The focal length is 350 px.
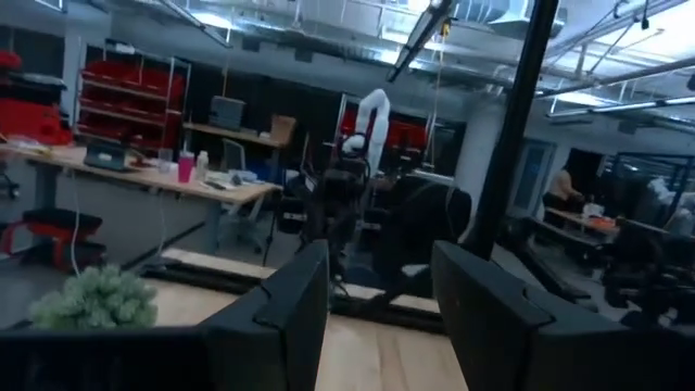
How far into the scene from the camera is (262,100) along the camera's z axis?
14.667 ft

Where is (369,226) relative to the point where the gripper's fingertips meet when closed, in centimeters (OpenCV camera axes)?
(2.5, 3.1, 52.1)

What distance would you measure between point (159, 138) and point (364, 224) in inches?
172.18

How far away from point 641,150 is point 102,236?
233.91 inches

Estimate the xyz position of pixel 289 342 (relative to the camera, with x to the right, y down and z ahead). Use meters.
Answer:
(-0.011, 0.026, 0.063)

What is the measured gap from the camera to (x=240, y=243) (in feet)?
11.312

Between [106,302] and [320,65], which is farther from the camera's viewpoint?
[320,65]

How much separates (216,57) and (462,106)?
3203 mm

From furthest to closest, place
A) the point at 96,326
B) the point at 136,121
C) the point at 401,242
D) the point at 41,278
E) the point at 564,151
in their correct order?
the point at 564,151
the point at 136,121
the point at 41,278
the point at 401,242
the point at 96,326

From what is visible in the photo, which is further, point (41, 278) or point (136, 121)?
point (136, 121)

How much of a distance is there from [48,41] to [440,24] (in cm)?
443.8

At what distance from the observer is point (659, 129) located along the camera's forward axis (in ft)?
14.031

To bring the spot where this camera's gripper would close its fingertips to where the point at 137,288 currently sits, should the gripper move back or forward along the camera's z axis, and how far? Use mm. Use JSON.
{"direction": "forward", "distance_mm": 394}

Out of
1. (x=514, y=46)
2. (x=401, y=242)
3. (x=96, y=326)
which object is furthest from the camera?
(x=514, y=46)

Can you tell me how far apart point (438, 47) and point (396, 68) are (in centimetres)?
54.9

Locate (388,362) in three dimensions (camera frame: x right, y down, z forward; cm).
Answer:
(7.3, 31.0, 66.4)

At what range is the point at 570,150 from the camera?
4.575 meters

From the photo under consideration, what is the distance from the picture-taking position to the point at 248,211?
3346 mm

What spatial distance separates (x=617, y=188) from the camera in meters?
4.211

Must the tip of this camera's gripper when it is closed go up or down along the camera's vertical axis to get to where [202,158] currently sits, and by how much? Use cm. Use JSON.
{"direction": "up", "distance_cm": 27.5}

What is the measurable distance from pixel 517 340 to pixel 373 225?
0.571 meters

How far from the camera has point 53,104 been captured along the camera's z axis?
253.1 centimetres

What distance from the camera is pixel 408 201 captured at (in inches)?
76.76

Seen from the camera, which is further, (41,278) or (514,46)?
(514,46)

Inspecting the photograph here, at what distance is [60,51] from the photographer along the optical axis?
4.110 meters

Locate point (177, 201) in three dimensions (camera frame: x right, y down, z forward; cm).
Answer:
(-189.9, 3.2, 386.0)

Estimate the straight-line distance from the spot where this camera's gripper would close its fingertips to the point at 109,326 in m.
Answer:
0.482
